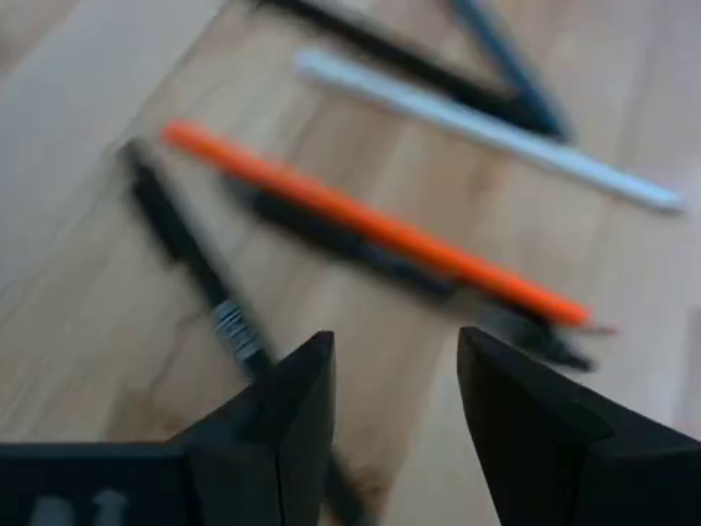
pixel 253,46 distance to camera ... 18.7 cm
distance pixel 579,352 to pixel 97,428 ... 15.8 cm
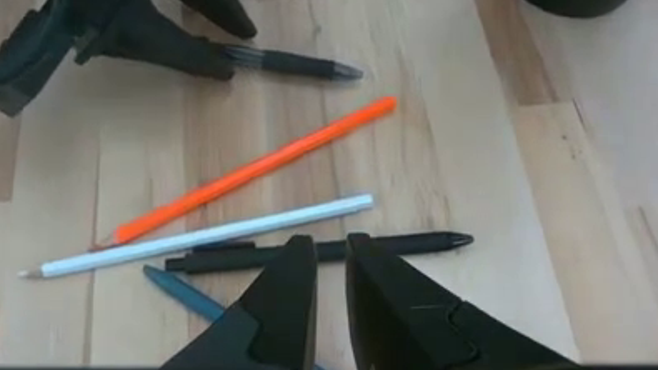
pixel 538,357 distance to camera ... 6.4 cm
distance pixel 172,55 to pixel 387,269 ... 21.3 cm
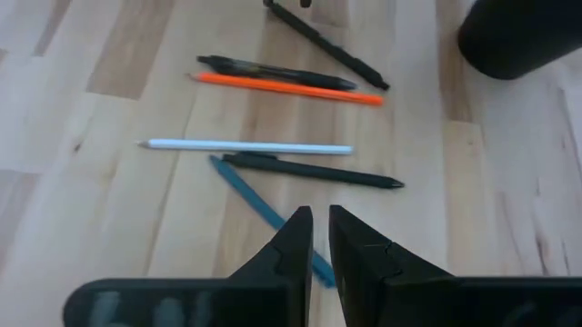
pixel 247,35 distance to camera ... 27.9 cm
distance pixel 263,136 to pixel 247,35 ... 10.5 cm
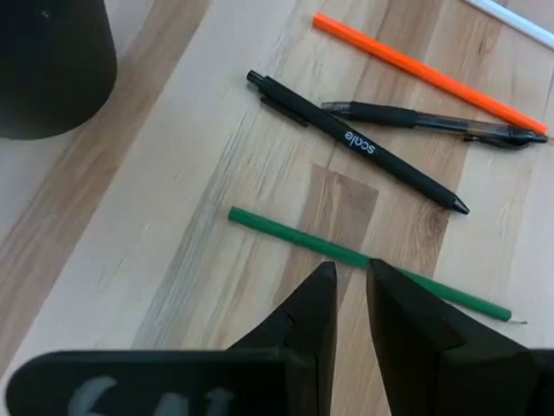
pixel 197,178 distance to camera ... 20.2 cm
distance pixel 96,306 to pixel 19,119 ... 8.9 cm
